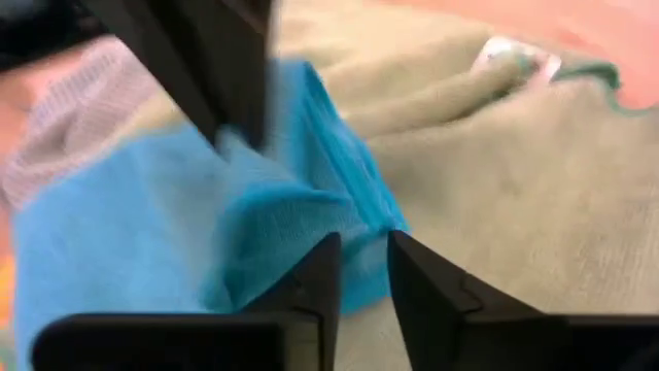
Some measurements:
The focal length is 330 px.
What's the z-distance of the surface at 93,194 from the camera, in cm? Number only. 19.2
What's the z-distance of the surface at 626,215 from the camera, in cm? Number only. 14.4
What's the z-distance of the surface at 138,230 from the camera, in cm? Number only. 17.8
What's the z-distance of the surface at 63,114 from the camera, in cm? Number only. 29.9
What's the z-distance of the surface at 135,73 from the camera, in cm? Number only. 30.5
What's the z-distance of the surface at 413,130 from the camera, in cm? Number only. 18.0
